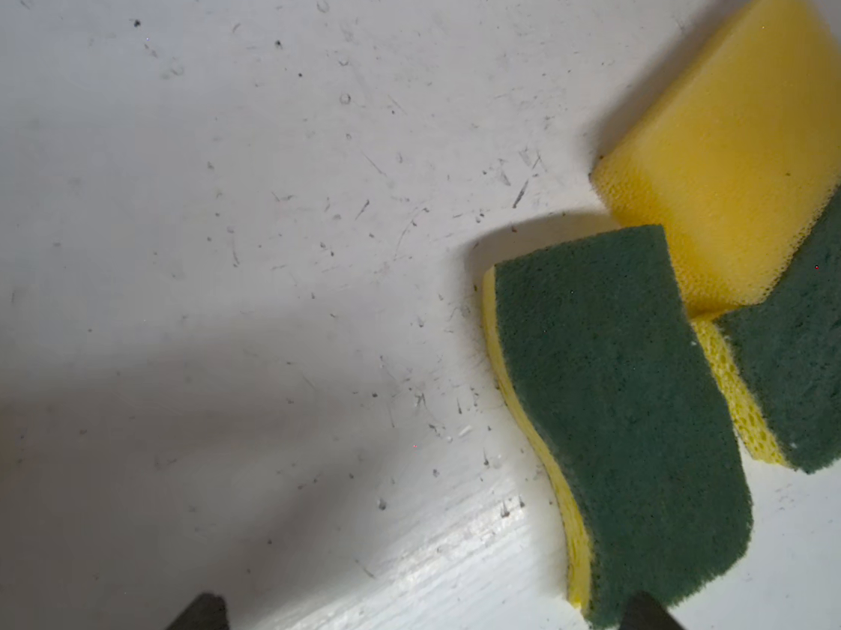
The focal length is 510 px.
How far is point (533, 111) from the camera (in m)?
0.18
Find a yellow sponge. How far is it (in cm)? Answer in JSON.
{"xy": [730, 164], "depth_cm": 17.8}
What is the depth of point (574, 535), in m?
0.17
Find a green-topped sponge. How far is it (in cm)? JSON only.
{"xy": [610, 392], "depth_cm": 15.7}
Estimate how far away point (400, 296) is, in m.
0.16
